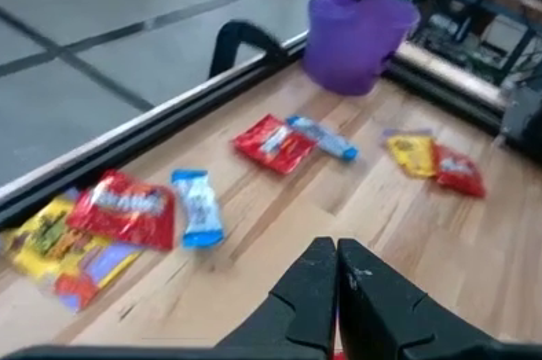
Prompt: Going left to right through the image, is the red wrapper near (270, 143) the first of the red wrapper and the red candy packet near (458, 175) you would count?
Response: yes

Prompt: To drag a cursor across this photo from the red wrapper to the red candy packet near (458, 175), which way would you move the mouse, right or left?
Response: right

